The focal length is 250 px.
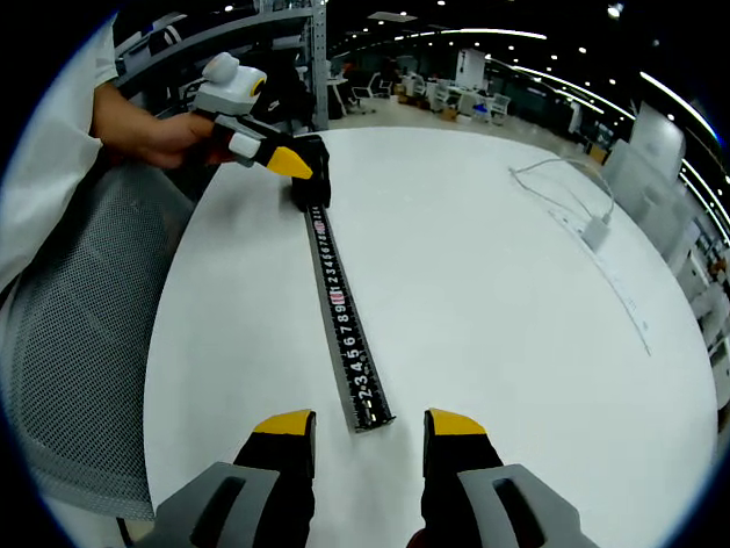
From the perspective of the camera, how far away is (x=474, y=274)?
225 millimetres

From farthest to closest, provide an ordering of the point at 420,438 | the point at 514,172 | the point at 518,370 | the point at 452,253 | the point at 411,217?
the point at 514,172, the point at 411,217, the point at 452,253, the point at 518,370, the point at 420,438

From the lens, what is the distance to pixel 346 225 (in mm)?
265

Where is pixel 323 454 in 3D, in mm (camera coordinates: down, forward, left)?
(112, 122, 27)

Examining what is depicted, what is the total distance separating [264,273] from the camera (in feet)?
0.71

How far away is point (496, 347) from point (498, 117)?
14.881ft

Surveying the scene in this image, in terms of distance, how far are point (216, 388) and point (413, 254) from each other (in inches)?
8.32

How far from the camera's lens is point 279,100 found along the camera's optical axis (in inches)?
30.88

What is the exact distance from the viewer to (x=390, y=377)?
15.9 centimetres

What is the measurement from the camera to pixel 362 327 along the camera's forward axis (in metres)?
0.17

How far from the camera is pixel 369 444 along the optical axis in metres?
0.13

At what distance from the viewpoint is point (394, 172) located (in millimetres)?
361

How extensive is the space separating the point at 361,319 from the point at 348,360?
0.04 m

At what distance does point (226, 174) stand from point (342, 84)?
3191 mm

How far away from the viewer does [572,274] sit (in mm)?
235

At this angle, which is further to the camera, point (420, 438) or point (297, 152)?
point (297, 152)

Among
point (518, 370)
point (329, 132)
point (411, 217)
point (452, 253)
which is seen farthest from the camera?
point (329, 132)

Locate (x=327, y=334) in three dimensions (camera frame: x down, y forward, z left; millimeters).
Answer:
(46, 179, 28)

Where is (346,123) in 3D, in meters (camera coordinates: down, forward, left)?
(-1.834, 2.586, 0.231)

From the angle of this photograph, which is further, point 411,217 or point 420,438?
point 411,217

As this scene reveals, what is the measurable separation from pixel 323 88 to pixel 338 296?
96.3 centimetres

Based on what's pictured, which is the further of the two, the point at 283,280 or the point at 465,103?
the point at 465,103

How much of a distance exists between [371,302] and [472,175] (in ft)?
1.06
